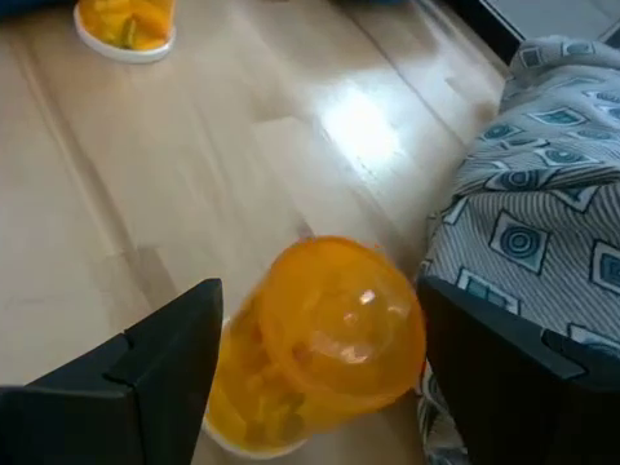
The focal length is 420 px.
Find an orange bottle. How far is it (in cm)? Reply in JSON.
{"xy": [322, 342], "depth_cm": 9.6}
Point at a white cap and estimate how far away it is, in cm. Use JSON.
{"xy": [138, 57], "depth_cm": 19.7}
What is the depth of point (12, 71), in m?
0.171
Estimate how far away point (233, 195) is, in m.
0.178
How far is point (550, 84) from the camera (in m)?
0.251
